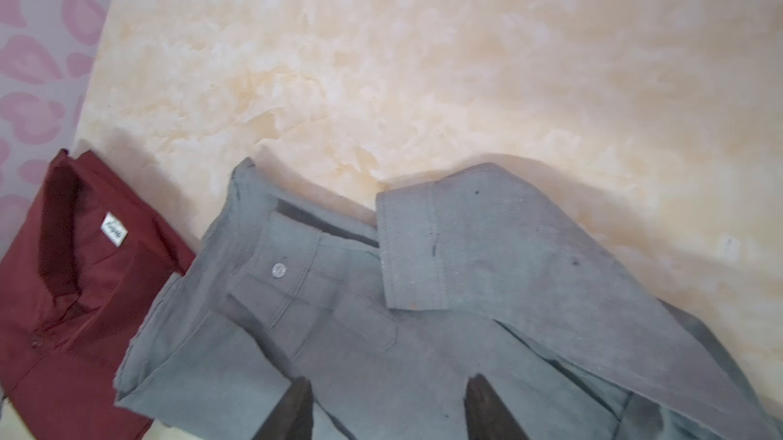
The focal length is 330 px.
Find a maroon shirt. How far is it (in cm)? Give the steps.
Location: (59, 308)
Edges: (27, 426), (148, 206)
Span in pixels = sqrt((148 - 27)^2 + (426 - 206)^2) = 251 px
Actual span: about 24.5 cm
Depth = focal length * actual span / span in pixels = 330 * 24.5 / 251 = 32.2 cm
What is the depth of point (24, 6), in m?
0.39
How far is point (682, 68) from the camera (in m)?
0.23
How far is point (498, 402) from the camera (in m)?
0.08
